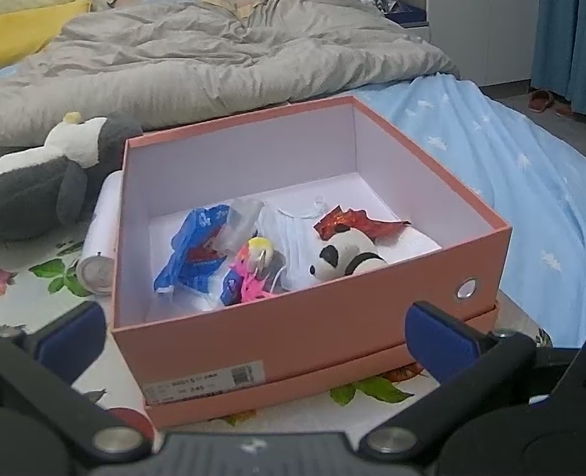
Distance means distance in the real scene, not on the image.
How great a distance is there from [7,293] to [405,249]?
475 mm

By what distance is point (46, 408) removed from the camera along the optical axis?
0.066 metres

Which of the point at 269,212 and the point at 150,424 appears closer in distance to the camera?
the point at 150,424

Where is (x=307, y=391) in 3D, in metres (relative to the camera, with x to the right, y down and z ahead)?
(0.014, 0.127, 0.373)

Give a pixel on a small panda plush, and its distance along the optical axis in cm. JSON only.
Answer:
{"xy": [344, 257], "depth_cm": 43.8}

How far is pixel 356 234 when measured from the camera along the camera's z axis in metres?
0.449

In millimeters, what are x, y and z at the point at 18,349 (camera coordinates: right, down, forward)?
(-55, 24, 82)

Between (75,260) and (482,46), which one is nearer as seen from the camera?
(75,260)

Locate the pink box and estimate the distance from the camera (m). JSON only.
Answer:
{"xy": [312, 345], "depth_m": 0.345}

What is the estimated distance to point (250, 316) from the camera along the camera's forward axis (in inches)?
12.27

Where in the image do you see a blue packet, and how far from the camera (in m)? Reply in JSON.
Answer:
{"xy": [192, 251], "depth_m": 0.449}

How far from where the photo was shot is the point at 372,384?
15.02 inches

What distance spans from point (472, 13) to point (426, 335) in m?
2.189

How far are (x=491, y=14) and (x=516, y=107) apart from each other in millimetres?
483

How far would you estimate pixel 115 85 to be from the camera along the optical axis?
79.8cm

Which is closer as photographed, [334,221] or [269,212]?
[334,221]

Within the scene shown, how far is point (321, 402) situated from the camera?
37.2 cm

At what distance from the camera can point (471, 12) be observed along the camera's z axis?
1864 mm

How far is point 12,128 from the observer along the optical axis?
74.9 centimetres

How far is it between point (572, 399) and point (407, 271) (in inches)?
10.40
